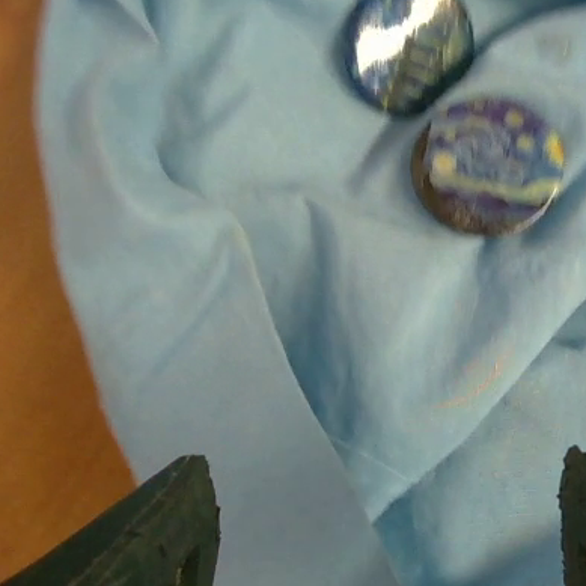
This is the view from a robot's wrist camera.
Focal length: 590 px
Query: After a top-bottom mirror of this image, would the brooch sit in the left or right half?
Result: right
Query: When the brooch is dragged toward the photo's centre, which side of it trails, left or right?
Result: right
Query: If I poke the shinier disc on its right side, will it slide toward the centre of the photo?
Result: yes
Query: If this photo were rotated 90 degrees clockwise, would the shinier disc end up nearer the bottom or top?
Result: bottom
